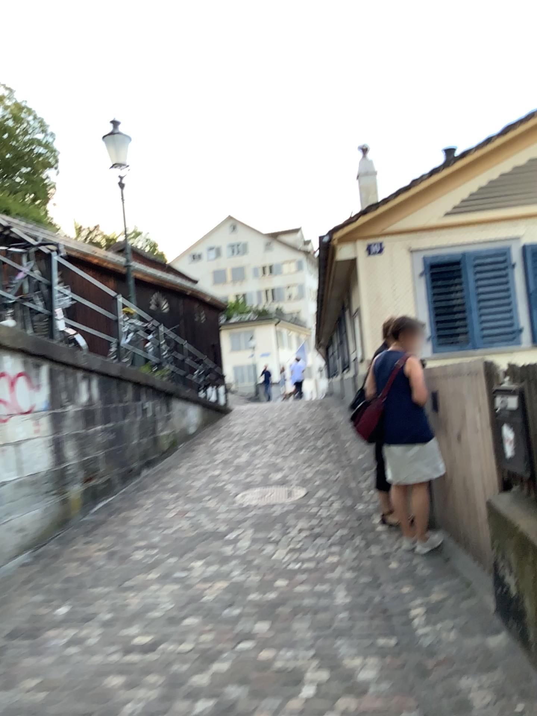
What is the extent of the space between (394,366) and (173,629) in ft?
7.03

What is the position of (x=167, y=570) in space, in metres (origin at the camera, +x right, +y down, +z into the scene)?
(-0.66, 1.46, 3.95)

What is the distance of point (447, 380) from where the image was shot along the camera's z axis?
12.3ft

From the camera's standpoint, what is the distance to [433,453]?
407 centimetres

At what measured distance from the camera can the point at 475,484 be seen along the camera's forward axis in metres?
3.12

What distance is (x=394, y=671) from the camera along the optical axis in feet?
8.40

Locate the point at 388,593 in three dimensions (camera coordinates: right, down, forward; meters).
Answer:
(0.69, 1.37, 3.35)

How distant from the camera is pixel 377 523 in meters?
4.61

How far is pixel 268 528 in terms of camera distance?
4699 mm

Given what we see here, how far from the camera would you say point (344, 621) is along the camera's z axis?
3.07 metres

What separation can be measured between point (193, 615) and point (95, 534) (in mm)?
1973

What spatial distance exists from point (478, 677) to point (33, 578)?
2.85 m

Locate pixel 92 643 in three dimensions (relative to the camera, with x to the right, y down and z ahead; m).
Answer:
(-0.88, 1.47, 2.98)

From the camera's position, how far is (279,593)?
3.47m

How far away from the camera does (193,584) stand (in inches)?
145

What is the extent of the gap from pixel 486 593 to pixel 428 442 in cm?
114
